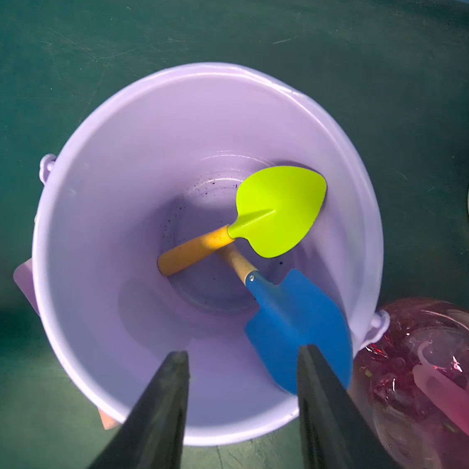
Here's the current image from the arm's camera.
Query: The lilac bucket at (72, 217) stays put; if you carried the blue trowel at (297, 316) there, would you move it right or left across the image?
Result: left
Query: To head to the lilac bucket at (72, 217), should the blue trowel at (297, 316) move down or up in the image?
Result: up
